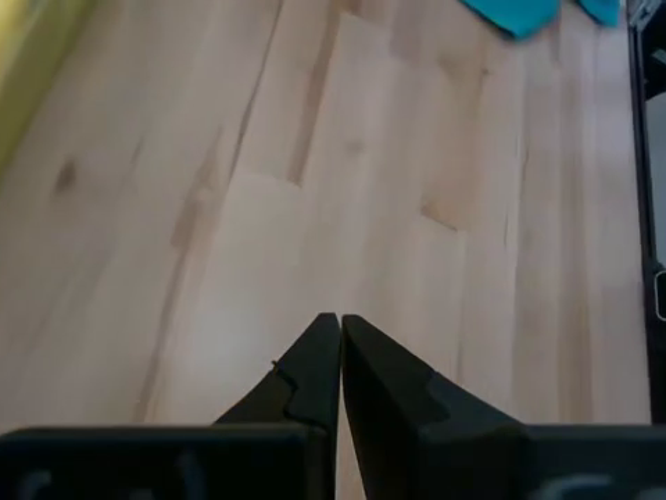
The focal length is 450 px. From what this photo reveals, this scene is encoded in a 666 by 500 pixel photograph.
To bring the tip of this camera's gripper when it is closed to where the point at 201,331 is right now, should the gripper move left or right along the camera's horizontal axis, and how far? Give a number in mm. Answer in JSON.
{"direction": "left", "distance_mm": 72}

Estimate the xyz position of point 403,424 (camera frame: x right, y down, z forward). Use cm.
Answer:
(0.9, 2.4, 6.1)

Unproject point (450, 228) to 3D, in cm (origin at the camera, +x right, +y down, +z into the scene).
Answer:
(8.2, -1.5, 32.6)

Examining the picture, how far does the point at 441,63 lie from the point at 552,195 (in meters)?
0.141

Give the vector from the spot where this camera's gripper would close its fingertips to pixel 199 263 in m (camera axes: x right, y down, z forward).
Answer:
(-0.076, -0.013, 0.133)

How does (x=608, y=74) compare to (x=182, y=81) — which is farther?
(x=608, y=74)

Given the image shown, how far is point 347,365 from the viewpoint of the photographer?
90mm

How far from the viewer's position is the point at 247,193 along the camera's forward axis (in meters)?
0.266

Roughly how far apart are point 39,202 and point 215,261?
0.308ft

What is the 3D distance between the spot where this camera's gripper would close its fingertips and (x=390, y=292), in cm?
18.5

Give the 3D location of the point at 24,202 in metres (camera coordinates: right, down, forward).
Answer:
(-0.155, -0.024, 0.213)

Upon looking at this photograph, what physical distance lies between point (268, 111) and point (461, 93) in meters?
0.169

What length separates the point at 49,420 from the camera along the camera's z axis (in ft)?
0.641

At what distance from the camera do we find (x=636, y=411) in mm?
360

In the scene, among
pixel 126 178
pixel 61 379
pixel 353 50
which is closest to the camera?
pixel 61 379

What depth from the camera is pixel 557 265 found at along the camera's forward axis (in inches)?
14.30

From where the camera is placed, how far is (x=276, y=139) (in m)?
0.284

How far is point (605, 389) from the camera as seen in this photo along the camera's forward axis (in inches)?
13.89

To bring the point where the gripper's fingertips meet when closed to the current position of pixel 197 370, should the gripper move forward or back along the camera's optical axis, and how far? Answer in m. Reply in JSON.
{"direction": "forward", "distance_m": 0.120}

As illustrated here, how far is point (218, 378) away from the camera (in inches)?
9.17

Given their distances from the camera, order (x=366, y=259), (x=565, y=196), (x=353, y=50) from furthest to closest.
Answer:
(x=565, y=196)
(x=353, y=50)
(x=366, y=259)

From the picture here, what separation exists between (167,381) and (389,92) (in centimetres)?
24.8

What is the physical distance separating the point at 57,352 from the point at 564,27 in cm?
51.1

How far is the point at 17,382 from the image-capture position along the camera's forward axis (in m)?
0.193

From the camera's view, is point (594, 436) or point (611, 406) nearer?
point (594, 436)

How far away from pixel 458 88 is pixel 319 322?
32.2cm
